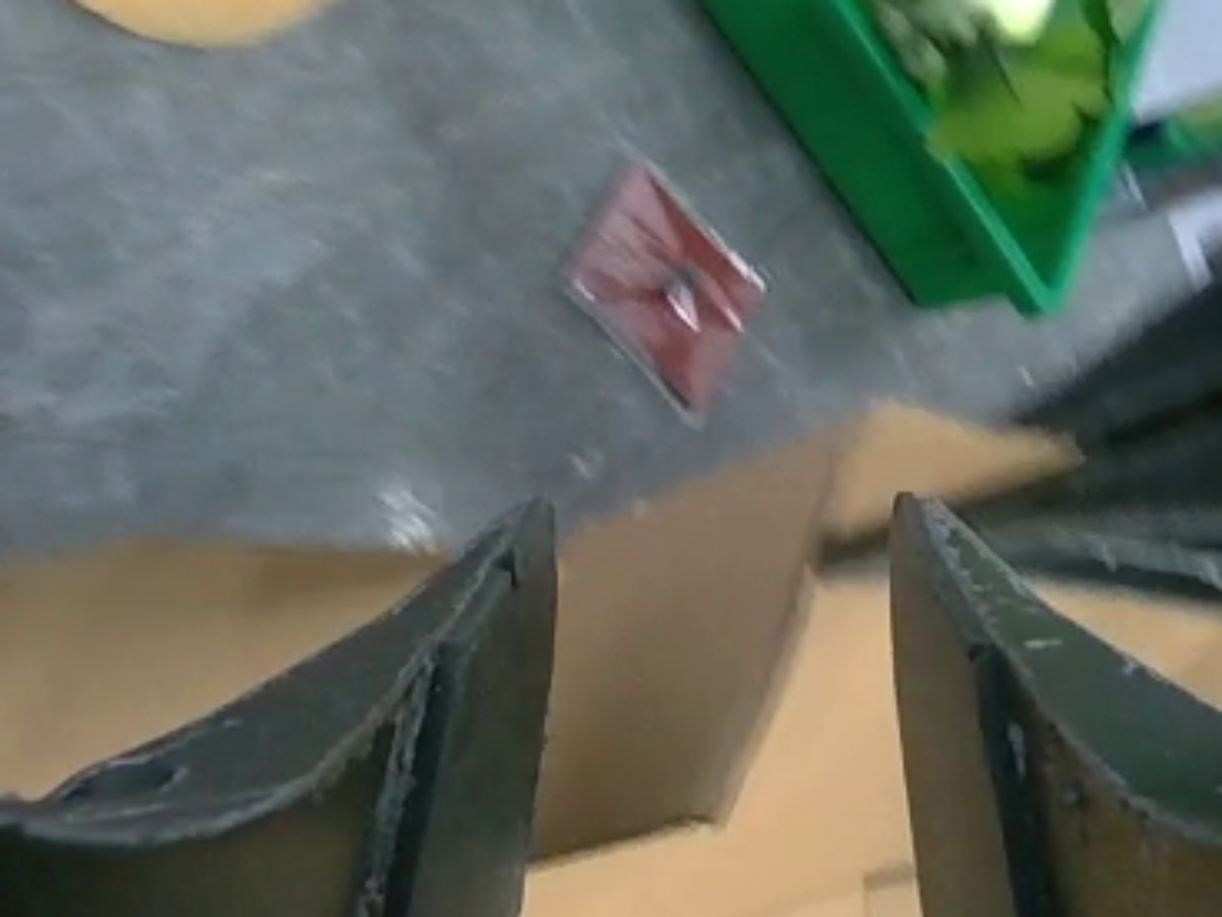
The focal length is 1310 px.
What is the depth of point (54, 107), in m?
0.310
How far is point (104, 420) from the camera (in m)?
0.303
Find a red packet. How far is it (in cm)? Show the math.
Location: (655, 274)
Opposite edges: (597, 217), (734, 354)
Apparent span = √((734 - 597)² + (354 - 217)²) = 194 px
Physical span ≈ 7.1 cm
Depth = focal length · physical span / apparent span = 1310 · 7.1 / 194 = 47.9 cm
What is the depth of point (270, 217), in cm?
34.6
